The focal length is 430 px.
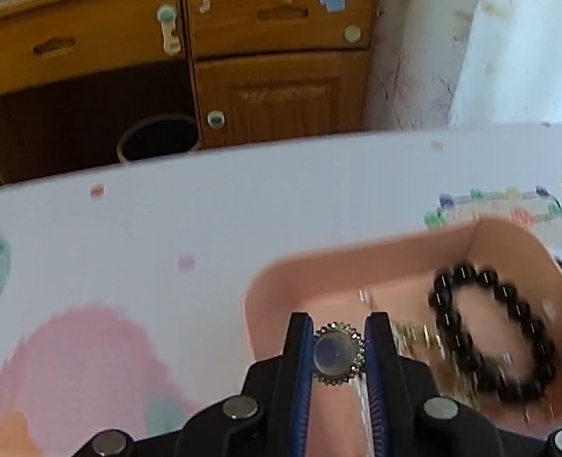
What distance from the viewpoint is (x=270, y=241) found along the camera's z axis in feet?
0.951

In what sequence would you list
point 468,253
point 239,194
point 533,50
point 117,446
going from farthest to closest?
point 533,50, point 239,194, point 468,253, point 117,446

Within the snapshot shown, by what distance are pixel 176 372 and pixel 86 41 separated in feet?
2.136

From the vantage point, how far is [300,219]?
0.302 meters

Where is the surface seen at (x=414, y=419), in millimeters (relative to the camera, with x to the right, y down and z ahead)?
(24, 36, 72)

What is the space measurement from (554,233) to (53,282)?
1.233 ft

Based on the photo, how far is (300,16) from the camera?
2.222 ft

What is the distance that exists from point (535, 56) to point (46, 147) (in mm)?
1128

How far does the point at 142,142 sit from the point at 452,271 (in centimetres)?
101.5

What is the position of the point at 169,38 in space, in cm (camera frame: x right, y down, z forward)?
(-20.1, -32.6, 67.2)

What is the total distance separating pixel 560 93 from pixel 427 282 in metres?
0.339

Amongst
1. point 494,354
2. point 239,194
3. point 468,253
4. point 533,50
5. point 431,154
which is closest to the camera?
point 494,354

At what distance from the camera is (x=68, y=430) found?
0.659 feet

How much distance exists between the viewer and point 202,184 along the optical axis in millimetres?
330

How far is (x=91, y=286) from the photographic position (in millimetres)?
267

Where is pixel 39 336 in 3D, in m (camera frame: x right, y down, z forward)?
(-0.159, 0.070, 0.241)

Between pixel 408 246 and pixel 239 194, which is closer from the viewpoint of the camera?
pixel 408 246

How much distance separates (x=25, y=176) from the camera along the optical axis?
936 mm

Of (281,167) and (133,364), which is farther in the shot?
(281,167)

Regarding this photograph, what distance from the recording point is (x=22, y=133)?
35.60 inches

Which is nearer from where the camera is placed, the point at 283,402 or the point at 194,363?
the point at 283,402

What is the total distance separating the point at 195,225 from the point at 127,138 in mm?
921

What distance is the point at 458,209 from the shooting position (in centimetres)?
30.5
